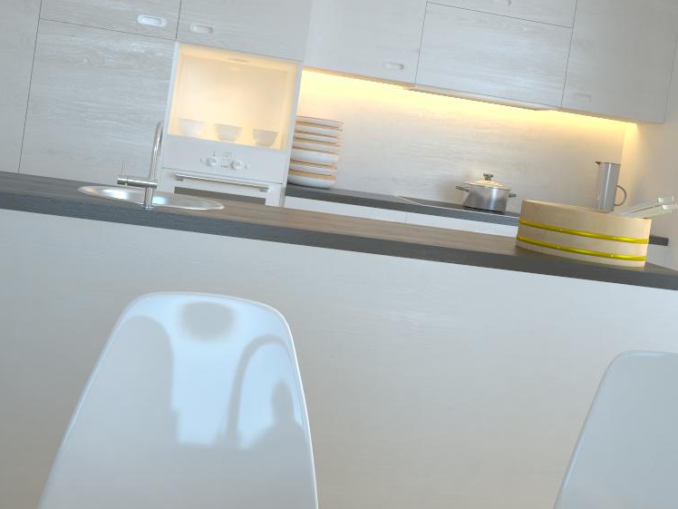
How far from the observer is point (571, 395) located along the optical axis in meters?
2.19

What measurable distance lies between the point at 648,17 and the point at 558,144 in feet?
2.78

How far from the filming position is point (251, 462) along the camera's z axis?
1.28 m

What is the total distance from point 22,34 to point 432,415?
254 centimetres

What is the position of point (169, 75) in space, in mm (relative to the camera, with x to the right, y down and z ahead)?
(-779, -816, 3611)

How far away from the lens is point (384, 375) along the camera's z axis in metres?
2.09

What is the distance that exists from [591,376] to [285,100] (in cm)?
247

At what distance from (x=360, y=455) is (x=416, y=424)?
16cm

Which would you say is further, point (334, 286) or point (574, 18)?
point (574, 18)

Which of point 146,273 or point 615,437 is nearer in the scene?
point 615,437

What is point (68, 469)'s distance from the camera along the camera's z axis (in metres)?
1.21

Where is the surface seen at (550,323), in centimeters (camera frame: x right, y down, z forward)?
(56, 18, 215)

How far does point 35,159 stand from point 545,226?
2.35m

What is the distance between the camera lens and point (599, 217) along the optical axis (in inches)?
87.8

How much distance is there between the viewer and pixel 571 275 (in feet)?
7.03

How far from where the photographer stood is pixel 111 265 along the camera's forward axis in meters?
1.93

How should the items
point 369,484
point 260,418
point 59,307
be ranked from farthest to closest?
point 369,484 > point 59,307 > point 260,418

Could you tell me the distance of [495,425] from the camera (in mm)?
2167

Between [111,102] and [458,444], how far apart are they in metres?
2.29

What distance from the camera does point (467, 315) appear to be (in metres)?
2.11

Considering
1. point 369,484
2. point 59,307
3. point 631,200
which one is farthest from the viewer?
point 631,200

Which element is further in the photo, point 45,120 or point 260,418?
point 45,120

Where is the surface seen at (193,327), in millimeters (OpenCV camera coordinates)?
(-230, 115, 1287)
